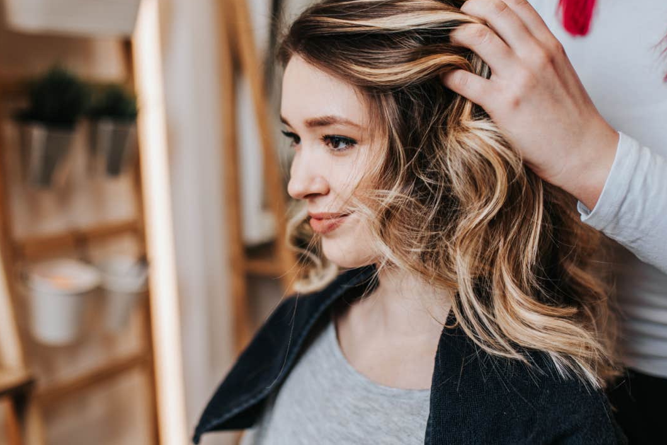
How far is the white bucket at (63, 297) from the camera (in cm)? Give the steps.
Edge pixels: (63, 258), (63, 345)
Real size ~ 20.4 cm
Size in pixels = 345 - 258 = 87 px
Focal length ~ 600 px
Depth = focal length * real size / size in pixels = 600 * 20.4 / 87 = 140.7 cm
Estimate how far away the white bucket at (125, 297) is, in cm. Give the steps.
Edge pixels: (112, 255), (121, 329)
Real size ~ 19.5 cm
Size in pixels = sqrt((121 - 112)**2 + (329 - 255)**2) = 75 px
Depth = focal length * real size / size in pixels = 600 * 19.5 / 75 = 156.0 cm
